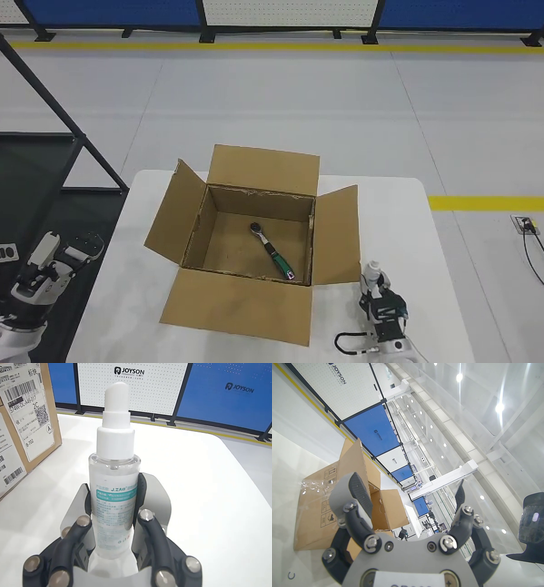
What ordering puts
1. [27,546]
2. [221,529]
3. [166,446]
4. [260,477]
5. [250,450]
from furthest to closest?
1. [250,450]
2. [260,477]
3. [166,446]
4. [221,529]
5. [27,546]

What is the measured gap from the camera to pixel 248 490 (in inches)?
10.12

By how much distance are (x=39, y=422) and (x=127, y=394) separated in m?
0.193

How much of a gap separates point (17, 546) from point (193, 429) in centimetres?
243.2

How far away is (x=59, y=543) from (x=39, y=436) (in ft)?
0.702

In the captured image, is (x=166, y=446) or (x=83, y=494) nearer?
(x=83, y=494)

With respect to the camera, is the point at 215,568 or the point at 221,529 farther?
the point at 221,529

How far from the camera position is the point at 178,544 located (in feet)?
0.553

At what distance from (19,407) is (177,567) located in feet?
0.786

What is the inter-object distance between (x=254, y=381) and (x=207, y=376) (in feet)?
2.140

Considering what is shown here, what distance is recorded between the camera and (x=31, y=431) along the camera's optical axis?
7.72 inches

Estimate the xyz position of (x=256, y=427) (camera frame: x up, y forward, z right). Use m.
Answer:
(0.776, 2.401, 1.960)

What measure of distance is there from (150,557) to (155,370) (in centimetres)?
237.0

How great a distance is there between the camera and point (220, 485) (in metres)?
0.256

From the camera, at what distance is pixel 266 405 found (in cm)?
216.8

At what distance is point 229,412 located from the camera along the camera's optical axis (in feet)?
7.476

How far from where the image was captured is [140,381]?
202.0 cm

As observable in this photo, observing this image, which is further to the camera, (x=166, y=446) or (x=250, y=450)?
(x=250, y=450)

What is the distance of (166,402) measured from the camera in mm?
2210

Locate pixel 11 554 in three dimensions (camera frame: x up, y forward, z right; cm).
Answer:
(-8.5, 13.2, -13.2)

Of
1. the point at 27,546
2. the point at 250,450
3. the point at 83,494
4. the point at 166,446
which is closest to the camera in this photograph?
the point at 83,494

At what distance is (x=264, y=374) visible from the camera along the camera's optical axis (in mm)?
1909

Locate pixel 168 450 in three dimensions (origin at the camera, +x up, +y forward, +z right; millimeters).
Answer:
(51, 321, 72)
